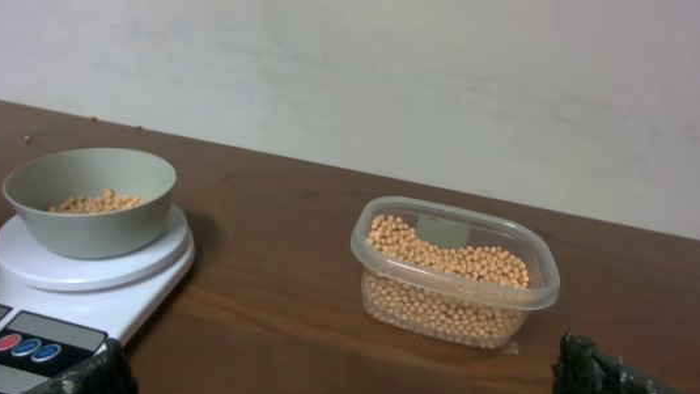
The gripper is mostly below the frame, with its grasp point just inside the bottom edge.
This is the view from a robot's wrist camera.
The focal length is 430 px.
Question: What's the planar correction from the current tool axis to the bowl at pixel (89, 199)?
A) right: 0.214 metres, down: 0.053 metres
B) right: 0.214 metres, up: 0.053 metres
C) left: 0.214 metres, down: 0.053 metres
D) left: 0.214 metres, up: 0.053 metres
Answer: C) left: 0.214 metres, down: 0.053 metres

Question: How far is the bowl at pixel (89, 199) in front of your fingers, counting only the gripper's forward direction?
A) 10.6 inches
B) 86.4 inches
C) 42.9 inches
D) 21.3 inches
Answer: A) 10.6 inches

